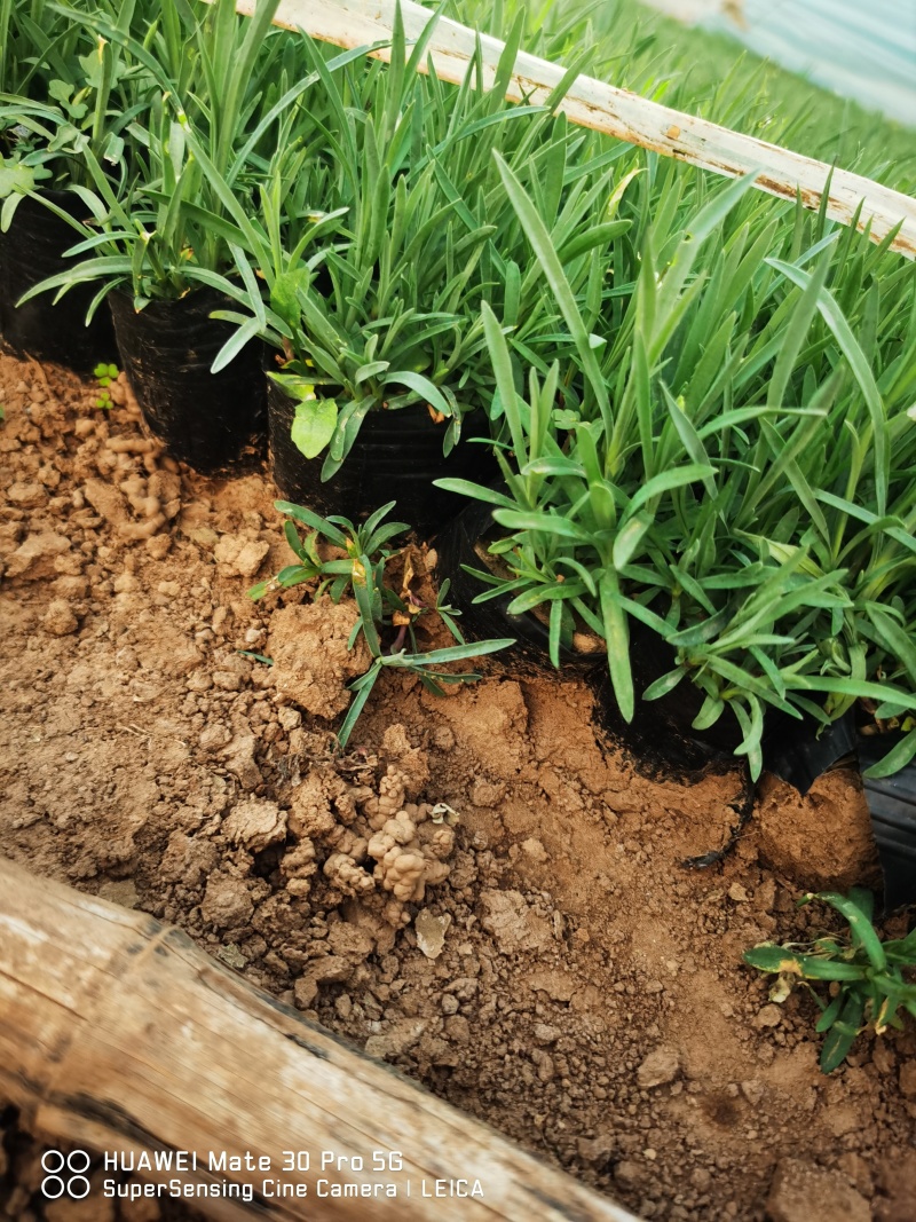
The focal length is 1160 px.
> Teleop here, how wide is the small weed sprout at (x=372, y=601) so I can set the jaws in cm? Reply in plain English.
The small weed sprout at (x=372, y=601): about 11.5 cm.
